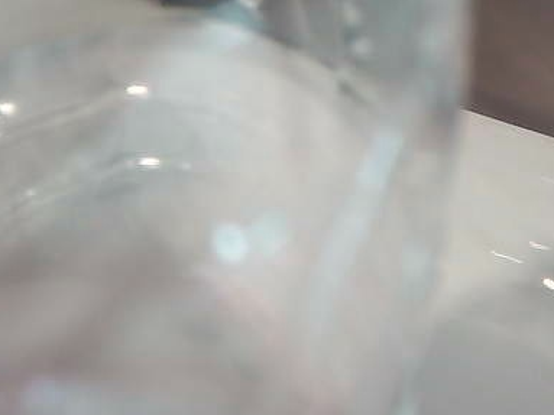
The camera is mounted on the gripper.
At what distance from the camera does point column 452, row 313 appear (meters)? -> about 0.244 meters
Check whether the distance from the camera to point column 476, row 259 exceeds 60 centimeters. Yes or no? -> no
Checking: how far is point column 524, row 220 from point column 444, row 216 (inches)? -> about 1.4 inches
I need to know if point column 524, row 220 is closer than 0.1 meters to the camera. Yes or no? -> no
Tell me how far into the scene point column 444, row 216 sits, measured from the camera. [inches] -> about 11.1 inches
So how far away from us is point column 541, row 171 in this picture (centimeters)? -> about 31.4 centimeters
